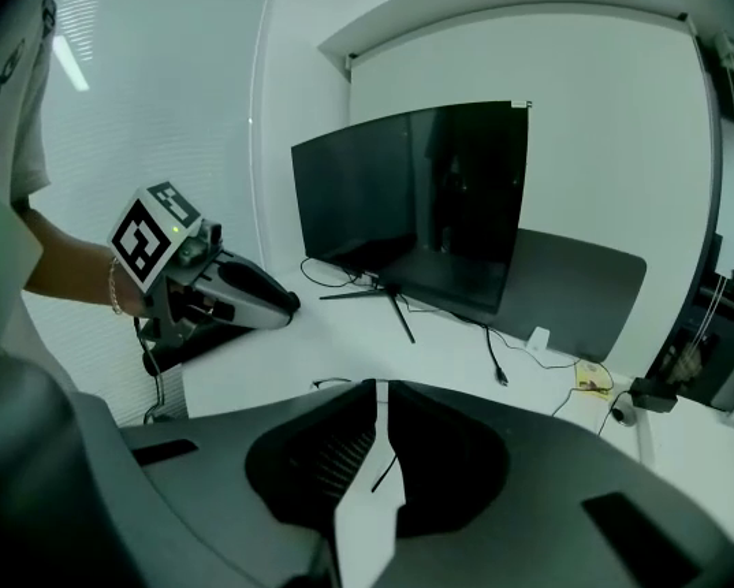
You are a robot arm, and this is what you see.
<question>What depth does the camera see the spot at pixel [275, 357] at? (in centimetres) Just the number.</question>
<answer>41.7</answer>
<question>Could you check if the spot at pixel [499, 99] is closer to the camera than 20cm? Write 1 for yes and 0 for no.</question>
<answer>0</answer>
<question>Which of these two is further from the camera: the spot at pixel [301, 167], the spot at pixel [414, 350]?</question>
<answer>spot at pixel [301, 167]</answer>
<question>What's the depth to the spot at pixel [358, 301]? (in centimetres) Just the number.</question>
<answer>61.8</answer>
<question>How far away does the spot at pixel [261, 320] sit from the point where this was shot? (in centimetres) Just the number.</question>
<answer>20.4</answer>
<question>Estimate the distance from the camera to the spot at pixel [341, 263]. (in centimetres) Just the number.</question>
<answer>60.4</answer>
